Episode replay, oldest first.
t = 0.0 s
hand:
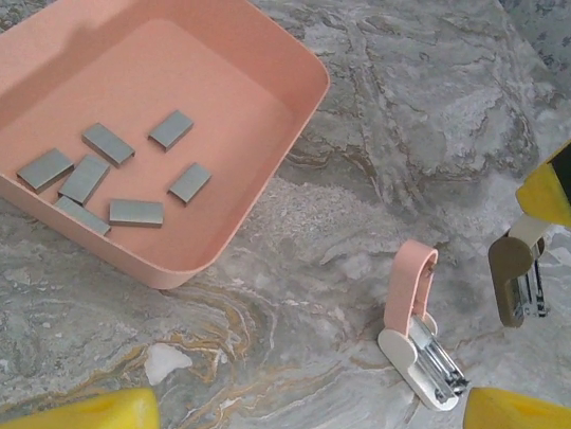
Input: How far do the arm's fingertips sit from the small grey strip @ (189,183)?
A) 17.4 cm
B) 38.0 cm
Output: A)
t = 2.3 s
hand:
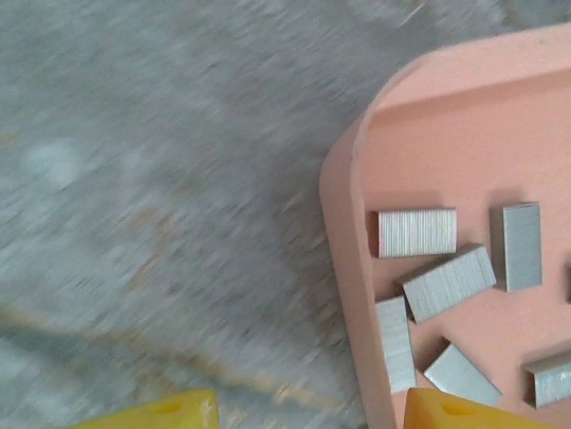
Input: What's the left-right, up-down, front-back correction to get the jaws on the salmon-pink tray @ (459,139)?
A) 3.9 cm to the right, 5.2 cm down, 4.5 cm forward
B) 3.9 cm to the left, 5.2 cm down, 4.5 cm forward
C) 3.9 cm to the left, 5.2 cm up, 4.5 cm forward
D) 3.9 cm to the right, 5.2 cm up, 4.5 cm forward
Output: D)
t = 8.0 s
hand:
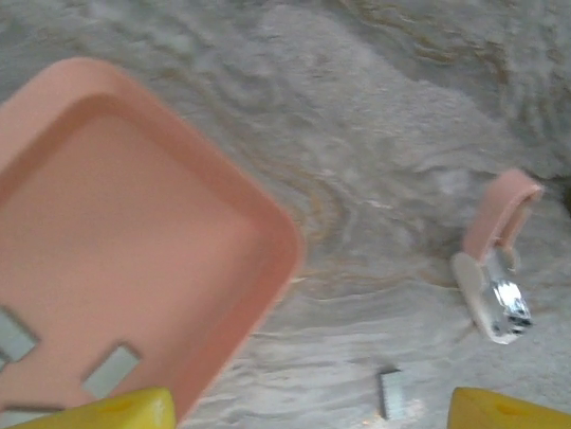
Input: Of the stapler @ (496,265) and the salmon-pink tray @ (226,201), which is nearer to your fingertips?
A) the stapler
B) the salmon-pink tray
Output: B)
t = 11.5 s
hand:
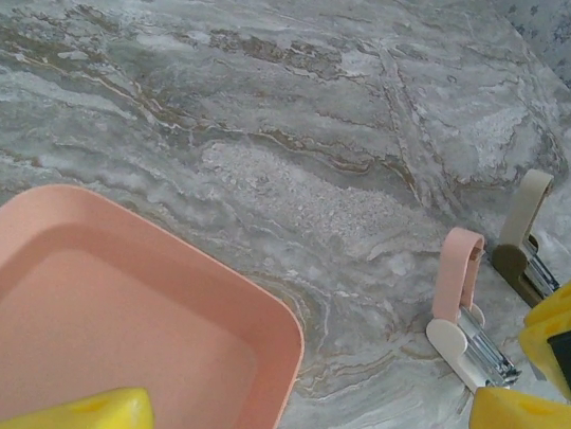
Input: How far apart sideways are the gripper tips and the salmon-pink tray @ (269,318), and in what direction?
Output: 1.9 cm to the left
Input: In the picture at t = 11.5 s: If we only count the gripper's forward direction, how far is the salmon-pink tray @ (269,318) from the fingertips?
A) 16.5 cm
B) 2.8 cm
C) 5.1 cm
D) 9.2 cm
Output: D)
